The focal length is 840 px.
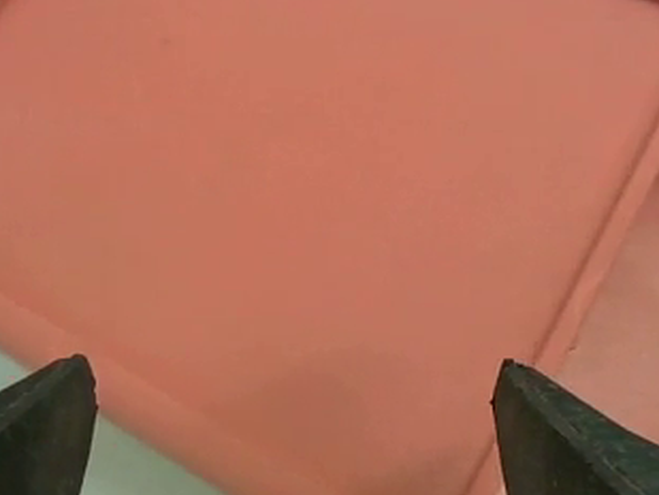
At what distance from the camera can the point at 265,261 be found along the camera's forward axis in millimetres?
218

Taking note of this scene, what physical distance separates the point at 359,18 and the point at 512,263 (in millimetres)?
87

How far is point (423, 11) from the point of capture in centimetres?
24.3

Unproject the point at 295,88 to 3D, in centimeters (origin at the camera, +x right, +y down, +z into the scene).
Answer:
(-1.0, -4.5, 23.8)

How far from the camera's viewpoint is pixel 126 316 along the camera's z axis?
216 mm

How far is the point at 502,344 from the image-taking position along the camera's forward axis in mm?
202

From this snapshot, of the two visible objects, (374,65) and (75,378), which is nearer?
(75,378)

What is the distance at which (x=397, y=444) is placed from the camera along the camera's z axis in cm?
19.5

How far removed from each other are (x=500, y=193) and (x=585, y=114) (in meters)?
0.03

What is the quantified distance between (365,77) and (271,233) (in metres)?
0.05

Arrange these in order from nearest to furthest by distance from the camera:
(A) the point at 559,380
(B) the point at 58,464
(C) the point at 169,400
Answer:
(B) the point at 58,464 < (C) the point at 169,400 < (A) the point at 559,380

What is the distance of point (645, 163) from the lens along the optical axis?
0.704ft

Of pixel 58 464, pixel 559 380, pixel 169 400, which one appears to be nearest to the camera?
pixel 58 464

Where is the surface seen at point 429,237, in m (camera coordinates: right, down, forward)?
(0.026, -0.002, 0.216)

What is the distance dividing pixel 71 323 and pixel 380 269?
0.08 metres

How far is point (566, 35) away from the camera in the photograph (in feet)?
0.77

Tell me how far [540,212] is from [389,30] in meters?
0.07

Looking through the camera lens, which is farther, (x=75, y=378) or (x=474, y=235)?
(x=474, y=235)

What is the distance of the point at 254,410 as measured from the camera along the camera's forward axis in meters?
0.20

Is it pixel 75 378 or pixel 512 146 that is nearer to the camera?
pixel 75 378

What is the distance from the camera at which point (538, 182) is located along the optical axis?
0.22 meters

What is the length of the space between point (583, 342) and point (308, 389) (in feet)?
0.36

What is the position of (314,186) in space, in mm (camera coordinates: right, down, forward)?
(-4, -16, 225)
